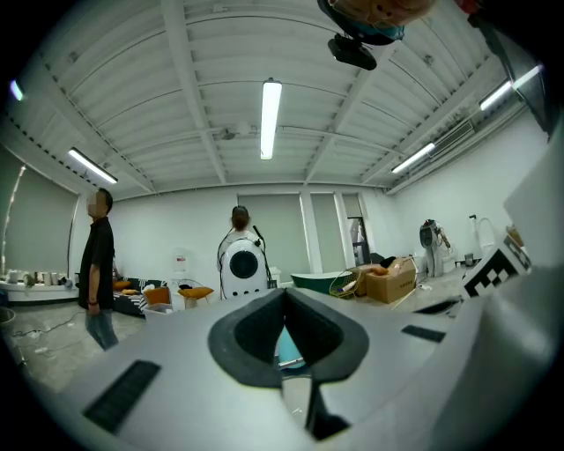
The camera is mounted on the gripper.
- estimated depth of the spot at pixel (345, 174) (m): 3.2
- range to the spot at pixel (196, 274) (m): 2.3
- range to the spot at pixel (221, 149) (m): 2.0
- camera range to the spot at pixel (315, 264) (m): 2.8
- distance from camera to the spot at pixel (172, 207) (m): 2.5
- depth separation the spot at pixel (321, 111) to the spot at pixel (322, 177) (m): 1.6
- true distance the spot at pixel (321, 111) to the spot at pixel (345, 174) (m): 2.1
